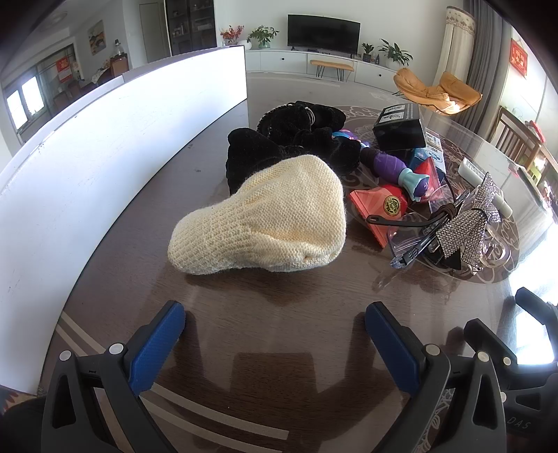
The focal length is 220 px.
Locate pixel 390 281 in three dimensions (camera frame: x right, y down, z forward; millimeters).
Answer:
(77, 26, 124)

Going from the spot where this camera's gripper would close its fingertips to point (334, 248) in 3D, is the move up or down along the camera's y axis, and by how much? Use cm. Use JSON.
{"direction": "up", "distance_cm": 3.2}

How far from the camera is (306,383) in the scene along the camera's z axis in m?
0.093

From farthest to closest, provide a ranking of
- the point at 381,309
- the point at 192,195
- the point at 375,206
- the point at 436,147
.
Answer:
the point at 436,147 → the point at 192,195 → the point at 375,206 → the point at 381,309

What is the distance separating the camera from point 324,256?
9.9 cm

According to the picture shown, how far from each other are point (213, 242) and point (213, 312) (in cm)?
4.1

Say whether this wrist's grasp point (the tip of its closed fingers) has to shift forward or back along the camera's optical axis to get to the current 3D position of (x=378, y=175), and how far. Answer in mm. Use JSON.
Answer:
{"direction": "forward", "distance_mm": 28}

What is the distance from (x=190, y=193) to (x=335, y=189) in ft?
0.404

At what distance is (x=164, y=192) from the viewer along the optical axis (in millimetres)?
172

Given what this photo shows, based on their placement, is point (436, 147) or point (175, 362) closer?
point (175, 362)

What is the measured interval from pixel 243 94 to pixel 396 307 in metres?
0.357

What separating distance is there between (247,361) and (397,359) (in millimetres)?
73

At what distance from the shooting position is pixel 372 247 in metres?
0.139

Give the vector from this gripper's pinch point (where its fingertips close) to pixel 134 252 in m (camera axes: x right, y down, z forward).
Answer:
(-0.104, -0.027, 0.006)

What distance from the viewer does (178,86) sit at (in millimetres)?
161

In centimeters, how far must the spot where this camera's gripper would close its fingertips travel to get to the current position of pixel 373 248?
7.7

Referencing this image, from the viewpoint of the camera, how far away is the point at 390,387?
0.086 meters

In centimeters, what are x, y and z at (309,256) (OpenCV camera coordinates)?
(1.7, 0.7, 10.1)

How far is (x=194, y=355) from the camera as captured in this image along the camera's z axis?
100mm

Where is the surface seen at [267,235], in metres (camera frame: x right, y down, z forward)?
(-0.003, -0.003, 0.100)

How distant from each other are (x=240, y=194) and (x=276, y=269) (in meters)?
0.045

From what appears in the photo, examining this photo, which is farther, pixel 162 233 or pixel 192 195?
pixel 192 195

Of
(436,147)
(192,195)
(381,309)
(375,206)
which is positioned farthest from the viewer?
(436,147)

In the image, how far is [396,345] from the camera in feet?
0.236

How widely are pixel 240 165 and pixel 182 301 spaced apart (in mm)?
90

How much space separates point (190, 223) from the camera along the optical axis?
117 millimetres
